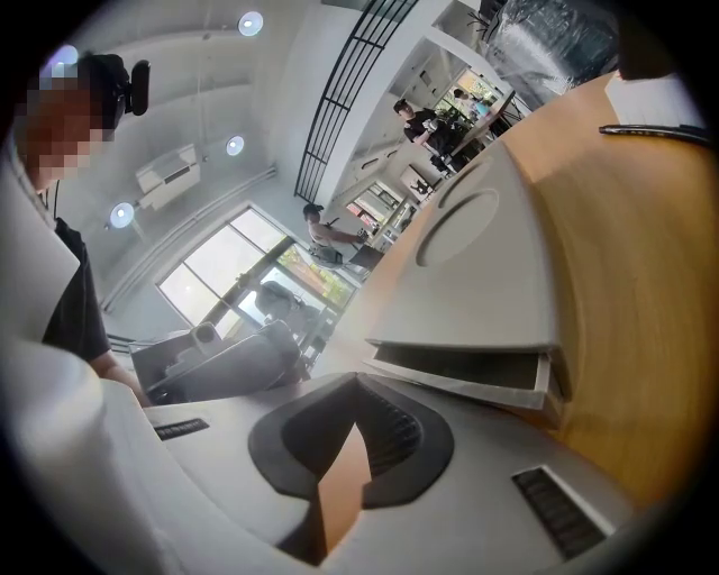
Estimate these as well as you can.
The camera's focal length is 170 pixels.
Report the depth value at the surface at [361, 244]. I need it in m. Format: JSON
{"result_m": 2.09}
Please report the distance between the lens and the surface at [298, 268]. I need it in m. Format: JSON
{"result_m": 5.17}
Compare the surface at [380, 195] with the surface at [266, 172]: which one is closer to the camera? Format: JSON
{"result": "surface at [266, 172]"}
